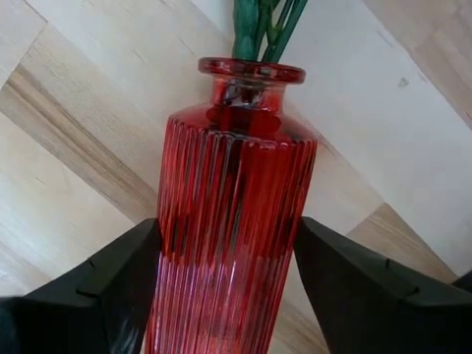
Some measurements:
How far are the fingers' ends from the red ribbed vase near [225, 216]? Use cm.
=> 1.4 cm
